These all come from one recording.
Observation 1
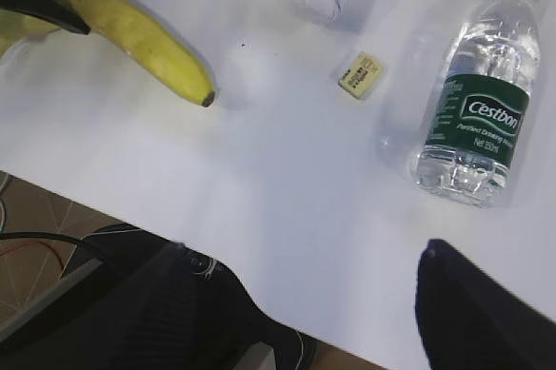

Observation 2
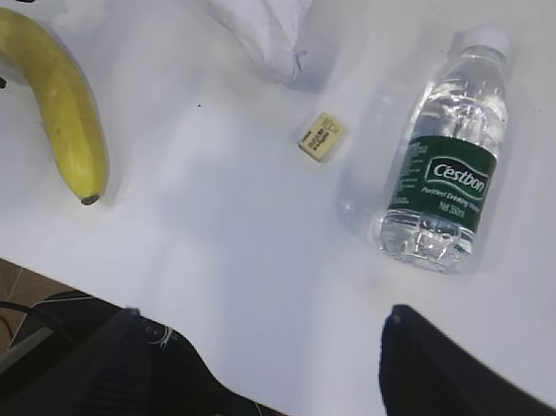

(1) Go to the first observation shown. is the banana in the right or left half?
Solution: left
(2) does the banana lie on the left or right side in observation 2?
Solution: left
